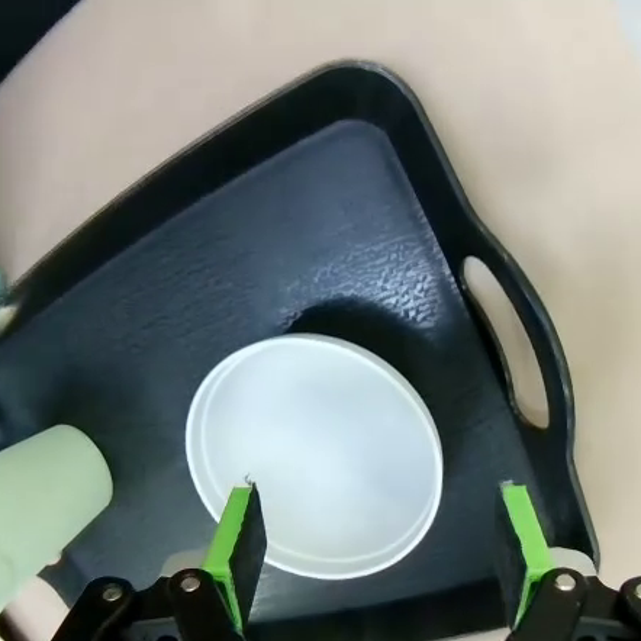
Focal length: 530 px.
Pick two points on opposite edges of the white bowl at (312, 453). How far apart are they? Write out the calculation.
Actual size ≈ 11.2 cm
Edge pixels: (214, 369), (420, 540)
Apparent size = √((420 - 214)² + (540 - 369)²) = 268 px
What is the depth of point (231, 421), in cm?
23.8
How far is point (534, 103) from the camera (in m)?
0.208
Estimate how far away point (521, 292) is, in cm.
19.8
